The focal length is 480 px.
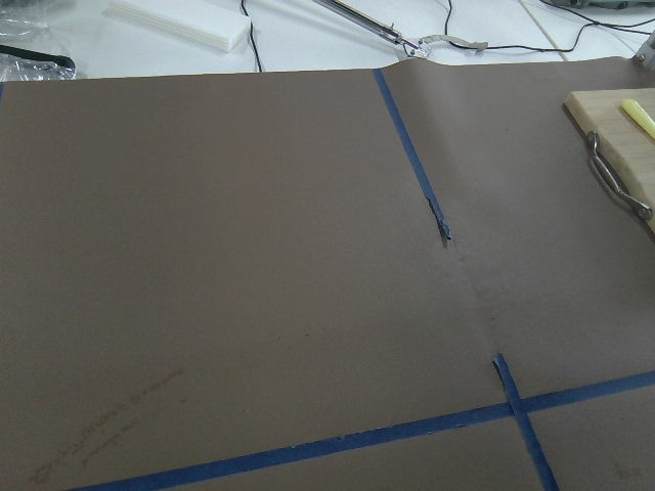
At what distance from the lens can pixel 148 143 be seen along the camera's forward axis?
0.456m

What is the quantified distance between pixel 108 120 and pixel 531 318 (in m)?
0.432

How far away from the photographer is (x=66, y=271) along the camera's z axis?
1.220 feet

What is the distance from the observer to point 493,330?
38.4 centimetres

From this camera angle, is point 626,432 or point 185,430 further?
point 626,432

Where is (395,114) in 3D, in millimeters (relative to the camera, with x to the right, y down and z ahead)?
(74, -146, 519)

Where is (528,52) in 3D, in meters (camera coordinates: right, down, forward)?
(0.344, -0.336, 0.815)

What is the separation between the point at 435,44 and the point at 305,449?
697 mm

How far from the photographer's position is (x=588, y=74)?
60.0cm

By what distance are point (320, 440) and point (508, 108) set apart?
1.387ft

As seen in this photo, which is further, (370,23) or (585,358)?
(370,23)

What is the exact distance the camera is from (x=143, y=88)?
0.498 m

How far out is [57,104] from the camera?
471 millimetres

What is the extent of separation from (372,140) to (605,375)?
0.298 metres

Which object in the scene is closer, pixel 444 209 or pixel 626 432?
pixel 626 432

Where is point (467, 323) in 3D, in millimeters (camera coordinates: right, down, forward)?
(113, 61, 385)

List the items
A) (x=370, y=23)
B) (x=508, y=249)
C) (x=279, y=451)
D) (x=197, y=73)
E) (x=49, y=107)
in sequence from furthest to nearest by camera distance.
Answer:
(x=370, y=23) > (x=197, y=73) > (x=49, y=107) > (x=508, y=249) > (x=279, y=451)

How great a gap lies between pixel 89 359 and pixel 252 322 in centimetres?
11.6

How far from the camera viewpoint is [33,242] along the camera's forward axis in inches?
15.05

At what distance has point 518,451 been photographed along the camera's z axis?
33.3 centimetres

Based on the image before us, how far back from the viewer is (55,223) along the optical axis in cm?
39.5

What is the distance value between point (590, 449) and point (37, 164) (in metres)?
0.507

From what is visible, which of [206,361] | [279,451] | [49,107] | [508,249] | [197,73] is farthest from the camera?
[197,73]
